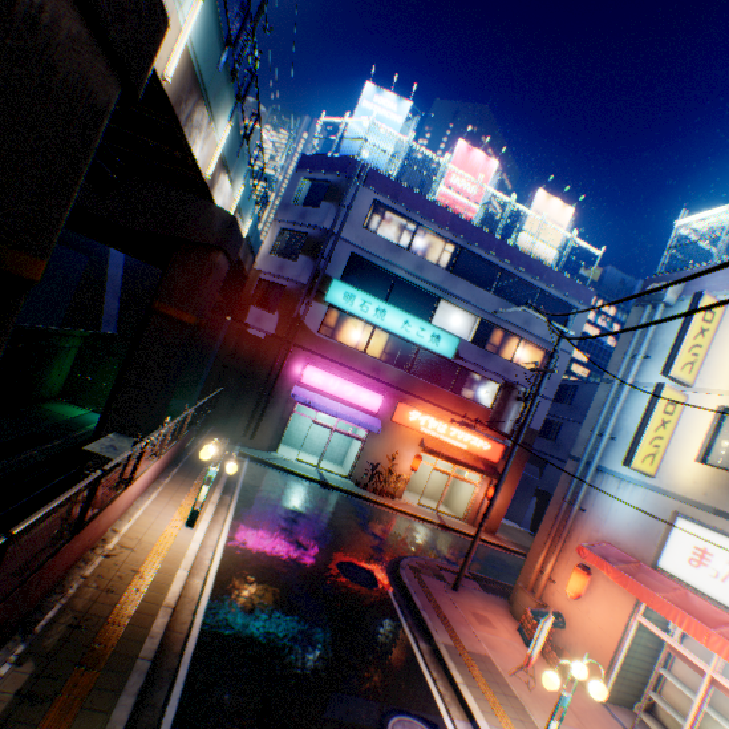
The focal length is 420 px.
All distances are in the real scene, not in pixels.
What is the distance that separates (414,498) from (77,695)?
21594 millimetres

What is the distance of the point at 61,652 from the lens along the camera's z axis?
6.00 meters

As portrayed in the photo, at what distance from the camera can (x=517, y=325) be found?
24.6 meters

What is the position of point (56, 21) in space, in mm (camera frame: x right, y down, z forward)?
(-3306, -3668, 4859)

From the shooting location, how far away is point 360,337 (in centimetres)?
2347

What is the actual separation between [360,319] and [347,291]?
1616 mm

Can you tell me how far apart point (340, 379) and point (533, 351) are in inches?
468

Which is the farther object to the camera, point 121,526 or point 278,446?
point 278,446

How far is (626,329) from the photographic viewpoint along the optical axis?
4.16 m

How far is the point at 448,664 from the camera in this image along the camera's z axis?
373 inches

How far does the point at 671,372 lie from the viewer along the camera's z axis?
1164 centimetres

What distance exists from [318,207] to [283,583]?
1922 cm

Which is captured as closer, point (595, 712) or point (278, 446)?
point (595, 712)

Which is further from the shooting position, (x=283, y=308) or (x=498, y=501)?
(x=498, y=501)

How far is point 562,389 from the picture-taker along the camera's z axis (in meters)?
34.1

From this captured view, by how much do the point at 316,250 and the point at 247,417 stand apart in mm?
9294

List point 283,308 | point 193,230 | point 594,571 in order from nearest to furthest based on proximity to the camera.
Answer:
point 594,571
point 193,230
point 283,308

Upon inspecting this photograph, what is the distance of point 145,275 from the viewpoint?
43494 mm

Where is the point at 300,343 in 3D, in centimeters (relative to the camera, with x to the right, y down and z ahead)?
(-330, -107, 2224)

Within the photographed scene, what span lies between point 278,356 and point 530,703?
1696cm

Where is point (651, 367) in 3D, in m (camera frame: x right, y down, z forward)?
(9.19, 0.10, 13.41)

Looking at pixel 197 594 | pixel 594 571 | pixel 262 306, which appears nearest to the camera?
pixel 197 594

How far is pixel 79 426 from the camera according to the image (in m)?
32.2
